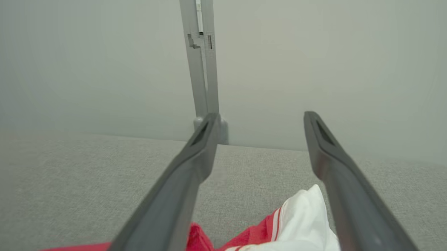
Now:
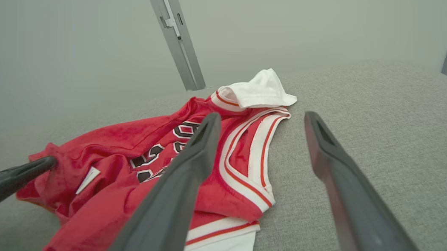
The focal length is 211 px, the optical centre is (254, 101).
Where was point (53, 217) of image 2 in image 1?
out of view
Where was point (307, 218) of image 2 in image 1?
out of view
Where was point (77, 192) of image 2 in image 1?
out of view
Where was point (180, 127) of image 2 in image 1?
out of view
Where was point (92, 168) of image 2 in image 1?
out of view
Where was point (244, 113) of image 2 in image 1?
out of view
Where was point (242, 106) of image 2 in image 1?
out of view
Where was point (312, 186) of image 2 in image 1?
out of view
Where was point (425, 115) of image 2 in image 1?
out of view
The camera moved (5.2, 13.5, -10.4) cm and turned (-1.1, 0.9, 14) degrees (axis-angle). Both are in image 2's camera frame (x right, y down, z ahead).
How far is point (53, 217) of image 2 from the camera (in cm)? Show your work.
Match in image 1: out of view, so can't triangulate
Depth by eye: about 22.5 cm
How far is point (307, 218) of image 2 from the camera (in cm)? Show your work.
Match in image 1: out of view, so can't triangulate
Depth by eye: about 18.7 cm
